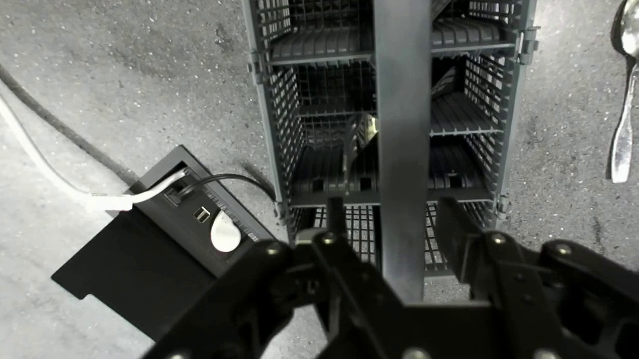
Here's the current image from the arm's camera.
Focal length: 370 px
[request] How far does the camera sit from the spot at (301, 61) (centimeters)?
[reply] 22.0 centimeters
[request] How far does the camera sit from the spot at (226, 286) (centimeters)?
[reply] 10.0 centimeters
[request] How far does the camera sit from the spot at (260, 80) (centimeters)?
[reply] 21.2 centimeters
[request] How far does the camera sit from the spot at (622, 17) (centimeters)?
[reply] 28.6 centimeters
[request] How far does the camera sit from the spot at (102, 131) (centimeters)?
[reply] 37.2 centimeters
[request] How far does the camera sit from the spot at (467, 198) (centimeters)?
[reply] 25.1 centimeters
